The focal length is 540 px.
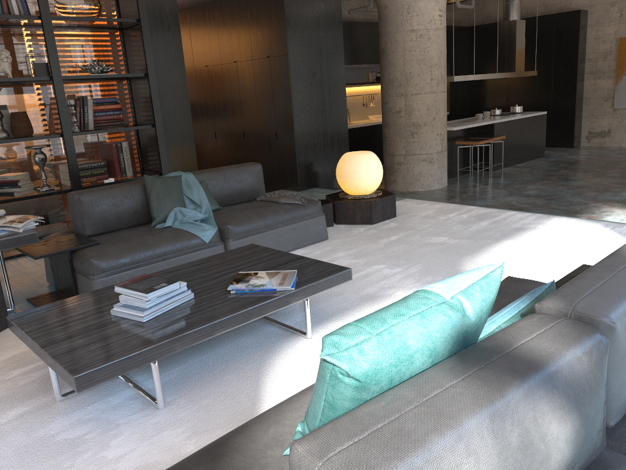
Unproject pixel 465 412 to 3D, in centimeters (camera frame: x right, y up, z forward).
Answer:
(28, -33, 100)

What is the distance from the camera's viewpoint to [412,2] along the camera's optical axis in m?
8.21

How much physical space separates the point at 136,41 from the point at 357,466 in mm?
5678

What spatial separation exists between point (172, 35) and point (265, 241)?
8.87ft

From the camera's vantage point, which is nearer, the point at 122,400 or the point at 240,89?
the point at 122,400

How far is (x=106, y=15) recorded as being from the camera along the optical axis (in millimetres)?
5697

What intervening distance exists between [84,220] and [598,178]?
8138mm

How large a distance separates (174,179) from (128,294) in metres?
1.79

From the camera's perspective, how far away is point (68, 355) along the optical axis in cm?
216

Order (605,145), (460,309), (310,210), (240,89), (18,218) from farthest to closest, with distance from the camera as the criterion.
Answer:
(605,145)
(240,89)
(310,210)
(18,218)
(460,309)

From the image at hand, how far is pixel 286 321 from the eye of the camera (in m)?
3.08

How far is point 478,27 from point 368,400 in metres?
14.3

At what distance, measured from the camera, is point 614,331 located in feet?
4.39

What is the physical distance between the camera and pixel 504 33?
1088cm

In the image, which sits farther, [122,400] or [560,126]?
[560,126]

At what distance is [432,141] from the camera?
28.8ft

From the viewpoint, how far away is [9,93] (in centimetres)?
518

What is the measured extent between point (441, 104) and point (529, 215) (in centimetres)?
416

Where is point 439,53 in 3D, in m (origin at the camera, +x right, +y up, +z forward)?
(1.98, 2.84, 8.51)

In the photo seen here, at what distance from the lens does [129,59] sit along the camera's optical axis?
19.1ft

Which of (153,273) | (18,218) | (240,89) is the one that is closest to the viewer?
(153,273)

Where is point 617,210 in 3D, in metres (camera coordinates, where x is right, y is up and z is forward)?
(3.81, 0.30, 6.80)
